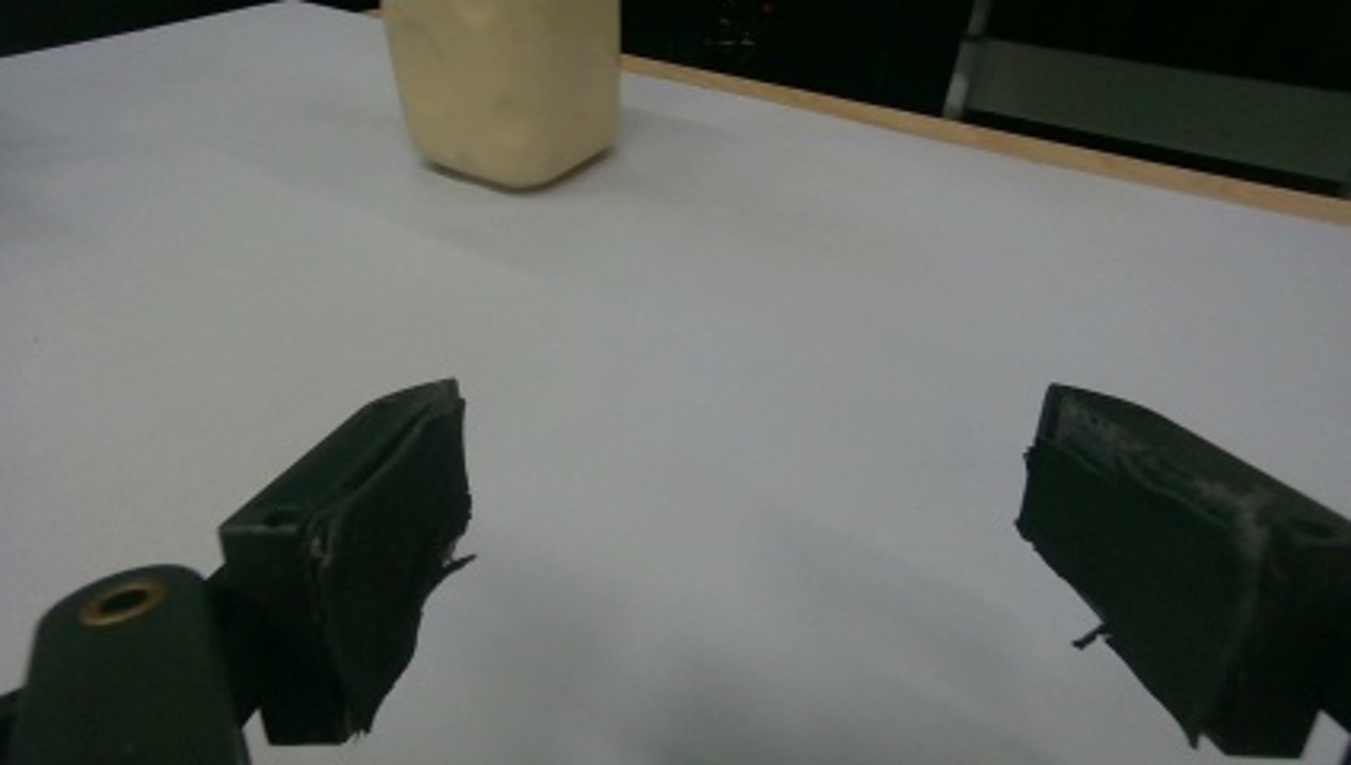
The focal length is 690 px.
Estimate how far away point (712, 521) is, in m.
0.178
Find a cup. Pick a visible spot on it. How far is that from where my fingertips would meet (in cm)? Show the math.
Where the fingertips would meet: pixel (728, 435), depth ≈ 11.2 cm
Cup: pixel (501, 90), depth ≈ 28.1 cm
Ahead = object depth - fingertip depth = 28.1 - 11.2 = 16.9 cm
Right of the fingertips ≈ -7.9 cm
Down from the fingertips ≈ -12.8 cm
Distance = √(ahead² + right² + down²) = √(16.9² + (-7.9)² + (-12.8)²) = 22.6 cm
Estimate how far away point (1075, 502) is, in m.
0.083
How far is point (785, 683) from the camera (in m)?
0.146
